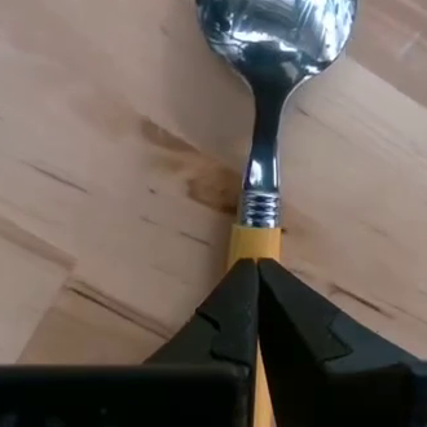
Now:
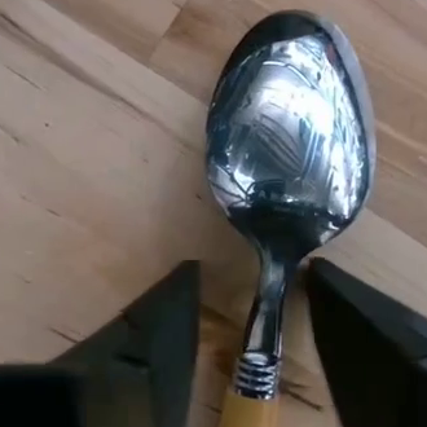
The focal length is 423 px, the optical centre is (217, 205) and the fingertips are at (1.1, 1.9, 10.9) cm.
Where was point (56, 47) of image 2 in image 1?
out of view
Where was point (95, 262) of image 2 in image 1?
[70, 99]
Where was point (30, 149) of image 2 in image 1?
out of view
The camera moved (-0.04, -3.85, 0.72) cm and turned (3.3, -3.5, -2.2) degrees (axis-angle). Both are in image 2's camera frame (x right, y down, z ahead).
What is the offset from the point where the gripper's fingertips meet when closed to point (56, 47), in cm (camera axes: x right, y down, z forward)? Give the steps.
Same point in image 1: out of view, so can't triangulate
Depth by eye ~ 10.6 cm
Right of the camera = (x - centre x) * depth / focal length = (56 - 217) * 10.6 / 423 = -4.0 cm
Down from the camera = (y - centre y) * depth / focal length = (47 - 205) * 10.6 / 423 = -4.0 cm
Offset = (right, down, depth) - fingertips = (-4.0, -4.0, 10.6) - (1.1, 1.9, 10.9) = (-5.1, -5.9, -0.3) cm
If I closed now, would that point be between the fingertips? no
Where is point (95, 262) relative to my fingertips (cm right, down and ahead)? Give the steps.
Same point in image 1: (70, 99)
Lens distortion: small
With the camera's turn undone = (70, 99) rotated by (-3.3, 3.5, 2.2) degrees = (104, 121)
Parallax in y = 121 - 262 = -141 px
Pixels from centre = 121 - 205 = -84 px
Depth = (focal length * move down - pixels from centre * move ahead) / parallax = (423 * (-3.85) - (-84) * 0.72) / (-141) = (-1628.55 - (-60.48)) / (-141) = -1568.07 / (-141) = 11.1 cm
Right of the camera = (x - centre x) * depth / focal length = (95 - 217) * 11.1 / 423 = -3.2 cm
Down from the camera = (y - centre y) * depth / focal length = (262 - 205) * 11.1 / 423 = 1.5 cm
Offset = (right, down, depth) - fingertips = (-3.2, 1.5, 11.1) - (1.1, 1.9, 10.9) = (-4.3, -0.4, 0.2) cm
If I closed now, would that point be between the fingertips? maybe
